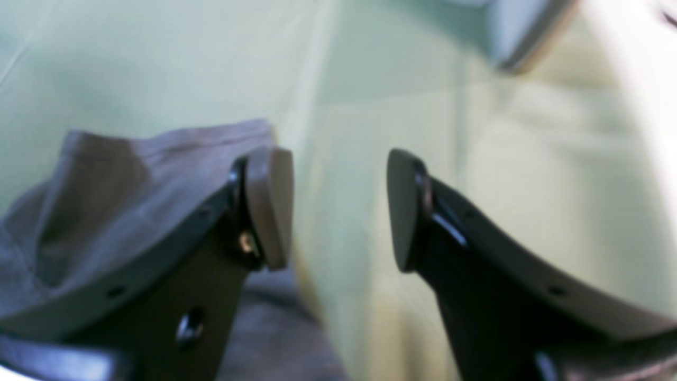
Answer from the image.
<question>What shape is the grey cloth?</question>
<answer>Irregular and crumpled</answer>
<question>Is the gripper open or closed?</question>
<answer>Open</answer>
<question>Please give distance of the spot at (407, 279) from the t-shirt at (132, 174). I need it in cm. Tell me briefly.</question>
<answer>About 20.1 cm.</answer>
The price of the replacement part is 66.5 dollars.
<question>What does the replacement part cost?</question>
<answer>The replacement part costs 66.5 dollars.</answer>
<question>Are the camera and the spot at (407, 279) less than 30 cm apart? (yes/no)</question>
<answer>Yes.</answer>
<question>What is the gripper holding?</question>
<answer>Nothing between its fingers</answer>
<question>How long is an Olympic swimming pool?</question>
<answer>50 metres</answer>
